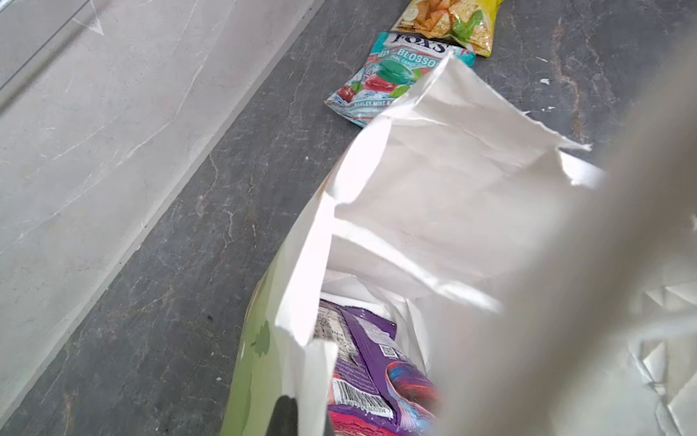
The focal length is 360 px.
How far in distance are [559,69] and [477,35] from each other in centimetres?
10.1

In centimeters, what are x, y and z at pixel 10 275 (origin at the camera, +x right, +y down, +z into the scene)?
(-40.4, 6.5, 38.2)

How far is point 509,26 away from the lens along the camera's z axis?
50.1 centimetres

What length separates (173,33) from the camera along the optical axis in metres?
0.463

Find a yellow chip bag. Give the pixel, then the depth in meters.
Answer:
(456, 6), 0.478 meters

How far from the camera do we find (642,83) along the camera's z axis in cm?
41.7

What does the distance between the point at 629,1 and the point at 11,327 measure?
83.3 cm

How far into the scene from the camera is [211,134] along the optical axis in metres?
0.549

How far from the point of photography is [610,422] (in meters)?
0.239

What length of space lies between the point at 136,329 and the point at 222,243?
14.3 centimetres

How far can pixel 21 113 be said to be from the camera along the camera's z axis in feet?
1.134

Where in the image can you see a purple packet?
[371, 371]

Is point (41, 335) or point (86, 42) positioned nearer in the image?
point (86, 42)

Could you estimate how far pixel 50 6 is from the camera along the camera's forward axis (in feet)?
1.113

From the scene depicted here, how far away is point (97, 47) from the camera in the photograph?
38.8cm

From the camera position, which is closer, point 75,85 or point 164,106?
point 75,85

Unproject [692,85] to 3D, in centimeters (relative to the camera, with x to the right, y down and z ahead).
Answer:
(31.8, -11.6, 38.4)

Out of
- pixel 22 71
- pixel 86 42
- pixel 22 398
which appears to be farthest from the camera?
pixel 22 398

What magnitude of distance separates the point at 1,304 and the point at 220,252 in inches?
10.45
